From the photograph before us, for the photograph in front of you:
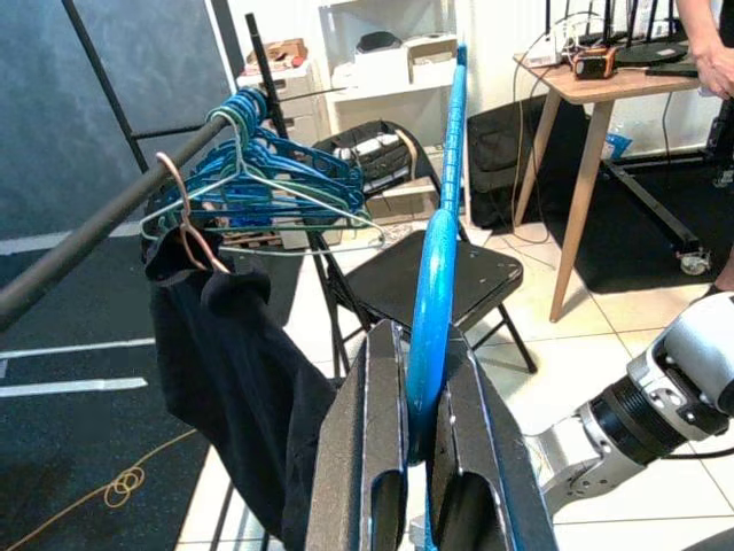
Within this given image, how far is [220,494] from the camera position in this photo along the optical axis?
1099mm

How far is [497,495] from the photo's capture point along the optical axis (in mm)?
63

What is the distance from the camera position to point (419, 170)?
1.09 meters

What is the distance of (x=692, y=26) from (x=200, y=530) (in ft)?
5.01

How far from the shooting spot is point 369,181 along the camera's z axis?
102.5 centimetres

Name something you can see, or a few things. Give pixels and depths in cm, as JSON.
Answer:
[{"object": "hook", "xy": [437, 287], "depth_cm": 8.6}]

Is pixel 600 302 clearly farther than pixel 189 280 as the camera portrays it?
Yes

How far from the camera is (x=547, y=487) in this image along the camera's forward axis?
0.34 meters

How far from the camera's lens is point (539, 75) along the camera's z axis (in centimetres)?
119.1

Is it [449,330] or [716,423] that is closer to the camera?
[449,330]

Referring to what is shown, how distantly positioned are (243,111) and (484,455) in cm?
56.2

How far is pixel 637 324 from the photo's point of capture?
1366 millimetres

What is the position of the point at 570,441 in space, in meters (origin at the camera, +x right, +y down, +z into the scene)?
(0.148, 0.119, 0.340)

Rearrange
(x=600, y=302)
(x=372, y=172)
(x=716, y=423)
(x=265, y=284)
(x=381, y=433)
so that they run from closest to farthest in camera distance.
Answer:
(x=381, y=433), (x=716, y=423), (x=265, y=284), (x=372, y=172), (x=600, y=302)

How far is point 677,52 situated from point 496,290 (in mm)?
712

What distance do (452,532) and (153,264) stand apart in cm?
53.1

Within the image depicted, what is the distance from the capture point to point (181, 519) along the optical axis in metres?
1.05

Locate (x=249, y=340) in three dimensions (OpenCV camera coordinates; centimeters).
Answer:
(-12.7, 6.5, 49.3)
